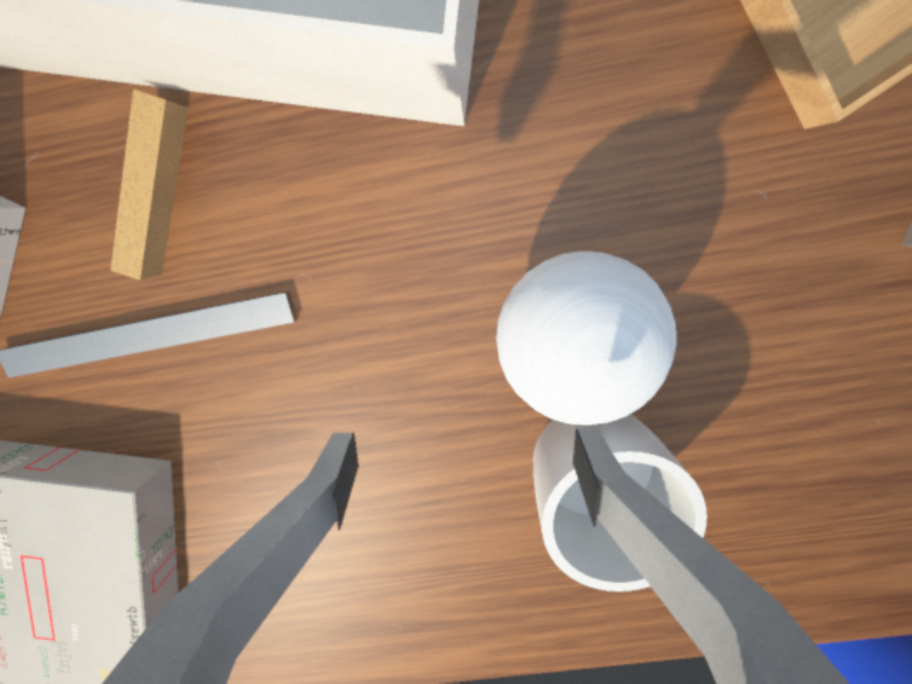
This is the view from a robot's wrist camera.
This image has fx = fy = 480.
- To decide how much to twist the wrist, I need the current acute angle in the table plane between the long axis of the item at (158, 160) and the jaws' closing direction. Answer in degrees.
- 71°.
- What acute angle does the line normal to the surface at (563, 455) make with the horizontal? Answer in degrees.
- 1°.
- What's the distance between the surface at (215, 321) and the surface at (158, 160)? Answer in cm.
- 7.0 centimetres.
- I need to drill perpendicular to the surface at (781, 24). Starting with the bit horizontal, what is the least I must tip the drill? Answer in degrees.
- 0°.
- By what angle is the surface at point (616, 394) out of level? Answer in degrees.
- 22°.
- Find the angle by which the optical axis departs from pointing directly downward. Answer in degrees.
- 16°.
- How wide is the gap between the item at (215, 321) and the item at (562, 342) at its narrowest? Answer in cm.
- 9.4 centimetres.
